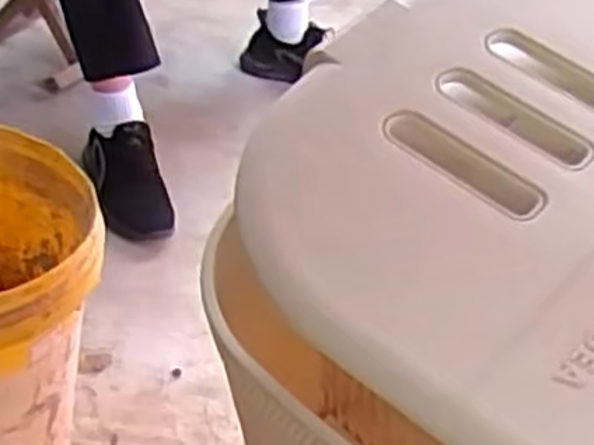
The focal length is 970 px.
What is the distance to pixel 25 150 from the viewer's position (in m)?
1.00

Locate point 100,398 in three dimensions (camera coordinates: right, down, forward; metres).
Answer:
(-0.251, 0.224, 1.217)

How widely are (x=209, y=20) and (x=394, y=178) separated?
1.75 meters

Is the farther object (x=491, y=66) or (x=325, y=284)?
(x=491, y=66)

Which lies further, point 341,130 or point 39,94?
point 39,94

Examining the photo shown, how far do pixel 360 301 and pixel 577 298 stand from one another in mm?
80

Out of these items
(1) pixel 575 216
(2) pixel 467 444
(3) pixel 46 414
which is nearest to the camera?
(2) pixel 467 444

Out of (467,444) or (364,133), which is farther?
(364,133)

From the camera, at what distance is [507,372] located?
352 millimetres

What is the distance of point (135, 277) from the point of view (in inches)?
54.38

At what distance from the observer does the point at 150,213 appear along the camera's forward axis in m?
1.46

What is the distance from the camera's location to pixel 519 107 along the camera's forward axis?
0.45 metres

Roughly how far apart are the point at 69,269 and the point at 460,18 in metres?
0.49

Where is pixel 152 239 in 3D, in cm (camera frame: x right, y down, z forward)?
(-21.8, 2.6, 145.4)

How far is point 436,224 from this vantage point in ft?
1.31

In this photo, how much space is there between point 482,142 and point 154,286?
1.00 meters

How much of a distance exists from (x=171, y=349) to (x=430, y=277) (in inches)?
37.18

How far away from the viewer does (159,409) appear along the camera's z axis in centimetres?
122.1

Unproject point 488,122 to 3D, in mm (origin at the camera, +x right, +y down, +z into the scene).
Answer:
(82, -43, 435)

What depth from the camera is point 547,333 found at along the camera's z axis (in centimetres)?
36.1

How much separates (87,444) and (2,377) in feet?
1.07

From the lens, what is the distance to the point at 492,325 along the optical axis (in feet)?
1.19

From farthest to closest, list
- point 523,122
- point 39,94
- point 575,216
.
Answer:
point 39,94, point 523,122, point 575,216
